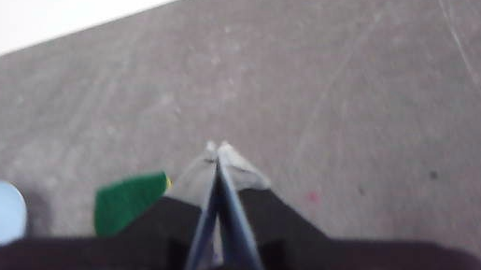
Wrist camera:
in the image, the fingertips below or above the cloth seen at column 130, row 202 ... above
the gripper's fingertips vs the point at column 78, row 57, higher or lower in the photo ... lower
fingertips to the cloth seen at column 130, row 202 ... 9.4 in
